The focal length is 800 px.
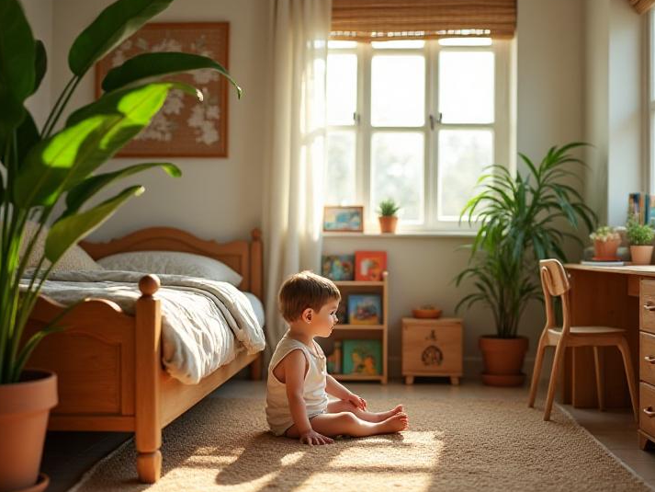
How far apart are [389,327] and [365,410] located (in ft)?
4.97

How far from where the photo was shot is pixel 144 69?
90.1 inches

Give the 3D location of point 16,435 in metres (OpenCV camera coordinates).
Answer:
(-0.79, 0.48, 2.04)

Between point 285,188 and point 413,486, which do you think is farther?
point 285,188

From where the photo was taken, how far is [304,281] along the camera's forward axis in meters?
2.97

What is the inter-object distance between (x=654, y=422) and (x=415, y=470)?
34.7 inches

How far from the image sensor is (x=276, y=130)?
473cm

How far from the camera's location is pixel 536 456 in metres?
2.74

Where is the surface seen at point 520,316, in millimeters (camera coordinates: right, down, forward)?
(1159, 425, 4771)

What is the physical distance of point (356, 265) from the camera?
188 inches

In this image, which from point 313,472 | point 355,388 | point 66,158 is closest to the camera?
point 66,158

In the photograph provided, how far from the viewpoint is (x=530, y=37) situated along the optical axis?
477 centimetres

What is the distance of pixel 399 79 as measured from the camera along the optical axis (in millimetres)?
5045

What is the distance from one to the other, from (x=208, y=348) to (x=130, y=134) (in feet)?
3.01

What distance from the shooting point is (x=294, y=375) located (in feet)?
9.34

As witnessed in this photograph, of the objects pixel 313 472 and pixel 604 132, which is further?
pixel 604 132

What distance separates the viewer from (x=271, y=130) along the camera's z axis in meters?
4.81

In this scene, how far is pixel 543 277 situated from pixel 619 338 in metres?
0.43

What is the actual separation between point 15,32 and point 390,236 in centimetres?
309

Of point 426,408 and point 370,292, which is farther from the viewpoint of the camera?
point 370,292

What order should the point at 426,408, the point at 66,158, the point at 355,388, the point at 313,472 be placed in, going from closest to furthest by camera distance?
the point at 66,158
the point at 313,472
the point at 426,408
the point at 355,388

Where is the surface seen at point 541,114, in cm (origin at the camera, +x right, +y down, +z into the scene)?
(129, -79, 477)

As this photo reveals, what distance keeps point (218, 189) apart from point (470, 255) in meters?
1.59
